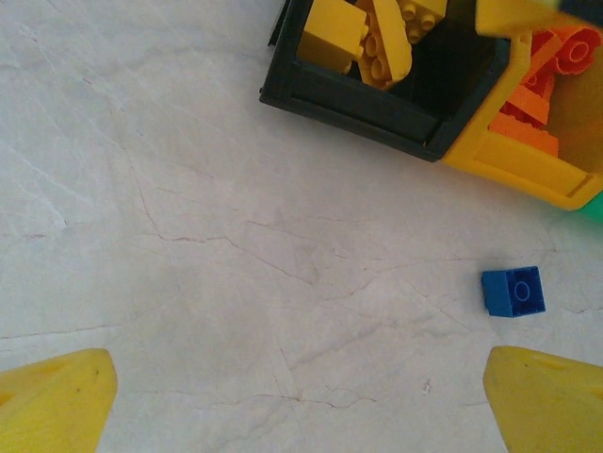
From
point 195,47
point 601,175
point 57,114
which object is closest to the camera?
point 57,114

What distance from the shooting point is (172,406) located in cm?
19.4

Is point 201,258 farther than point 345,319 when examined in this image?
No

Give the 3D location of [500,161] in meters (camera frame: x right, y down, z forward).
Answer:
(0.132, -0.042, 0.237)

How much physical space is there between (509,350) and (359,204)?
0.17 metres

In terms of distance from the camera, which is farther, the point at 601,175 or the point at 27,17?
the point at 601,175

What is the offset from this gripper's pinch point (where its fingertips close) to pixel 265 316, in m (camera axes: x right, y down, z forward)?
(-0.019, 0.017, 0.123)

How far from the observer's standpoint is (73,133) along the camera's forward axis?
0.20 m

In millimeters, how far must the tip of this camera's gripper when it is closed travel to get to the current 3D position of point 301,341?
132

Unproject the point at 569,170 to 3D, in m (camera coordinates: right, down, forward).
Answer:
(0.184, -0.039, 0.246)

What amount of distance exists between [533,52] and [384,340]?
8.31 inches

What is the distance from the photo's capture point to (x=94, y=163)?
0.20 metres

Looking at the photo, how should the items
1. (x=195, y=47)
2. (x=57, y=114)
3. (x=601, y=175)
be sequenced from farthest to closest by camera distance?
(x=601, y=175) → (x=195, y=47) → (x=57, y=114)

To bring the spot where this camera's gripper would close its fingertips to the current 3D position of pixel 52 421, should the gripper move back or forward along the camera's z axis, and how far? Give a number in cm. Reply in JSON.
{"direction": "back", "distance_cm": 2.2}

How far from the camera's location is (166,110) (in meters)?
0.21

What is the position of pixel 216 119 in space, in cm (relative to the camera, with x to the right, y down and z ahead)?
(-4.8, -6.6, 22.4)

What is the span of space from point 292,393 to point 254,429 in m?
0.03

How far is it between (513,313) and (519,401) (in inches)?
7.73

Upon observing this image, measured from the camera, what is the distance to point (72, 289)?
0.19 metres

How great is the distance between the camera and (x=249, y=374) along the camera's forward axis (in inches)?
8.21

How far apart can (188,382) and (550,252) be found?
0.29 meters

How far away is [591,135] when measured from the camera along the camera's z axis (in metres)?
0.26

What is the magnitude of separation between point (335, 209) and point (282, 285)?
6.1 centimetres

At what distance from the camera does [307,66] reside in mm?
195

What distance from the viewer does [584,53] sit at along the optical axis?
0.26m

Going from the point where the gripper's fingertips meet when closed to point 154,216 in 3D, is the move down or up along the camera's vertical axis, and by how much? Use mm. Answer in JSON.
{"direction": "up", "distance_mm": 41}

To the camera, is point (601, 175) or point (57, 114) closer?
point (57, 114)
